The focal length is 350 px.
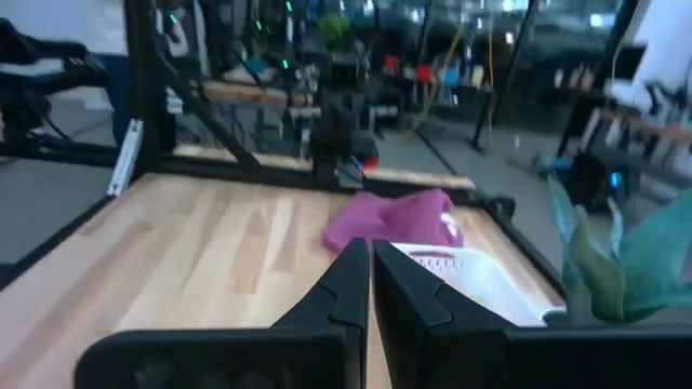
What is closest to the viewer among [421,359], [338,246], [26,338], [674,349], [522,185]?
[674,349]

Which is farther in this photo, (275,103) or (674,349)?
(275,103)

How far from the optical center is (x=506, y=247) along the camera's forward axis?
0.692 m

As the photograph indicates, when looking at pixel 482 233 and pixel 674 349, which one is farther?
pixel 482 233

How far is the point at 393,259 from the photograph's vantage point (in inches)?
3.47

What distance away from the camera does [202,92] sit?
5.257ft

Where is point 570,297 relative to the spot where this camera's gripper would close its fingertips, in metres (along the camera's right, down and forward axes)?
(0.232, 0.095, 0.261)

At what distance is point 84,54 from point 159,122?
24.8cm

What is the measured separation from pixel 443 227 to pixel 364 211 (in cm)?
15.2

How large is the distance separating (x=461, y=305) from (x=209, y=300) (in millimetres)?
447

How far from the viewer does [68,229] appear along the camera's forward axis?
523mm

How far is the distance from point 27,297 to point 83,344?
0.109m

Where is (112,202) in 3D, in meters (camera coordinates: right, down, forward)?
(-0.403, 0.020, 0.606)

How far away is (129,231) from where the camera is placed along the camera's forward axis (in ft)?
1.787

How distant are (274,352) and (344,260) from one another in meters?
0.054

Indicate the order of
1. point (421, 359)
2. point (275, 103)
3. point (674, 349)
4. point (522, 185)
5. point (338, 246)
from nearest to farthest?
point (674, 349) → point (421, 359) → point (338, 246) → point (275, 103) → point (522, 185)

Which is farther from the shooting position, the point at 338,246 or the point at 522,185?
the point at 522,185

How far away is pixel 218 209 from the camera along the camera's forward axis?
0.647 metres

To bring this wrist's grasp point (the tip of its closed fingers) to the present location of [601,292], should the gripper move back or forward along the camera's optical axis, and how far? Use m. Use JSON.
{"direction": "forward", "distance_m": 0.220}

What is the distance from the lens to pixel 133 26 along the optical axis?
0.613 meters

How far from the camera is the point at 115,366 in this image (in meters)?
0.034

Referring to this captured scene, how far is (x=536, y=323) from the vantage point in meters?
0.380

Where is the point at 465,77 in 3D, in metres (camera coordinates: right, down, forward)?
(1.387, -1.301, 3.969)

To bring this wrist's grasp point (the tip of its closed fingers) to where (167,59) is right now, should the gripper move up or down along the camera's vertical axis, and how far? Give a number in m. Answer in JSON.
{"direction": "up", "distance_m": 0.269}

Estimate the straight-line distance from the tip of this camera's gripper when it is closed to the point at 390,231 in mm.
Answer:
515

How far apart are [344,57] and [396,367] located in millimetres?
566

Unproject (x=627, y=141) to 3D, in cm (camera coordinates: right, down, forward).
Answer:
(281.2, -49.8, 341.8)
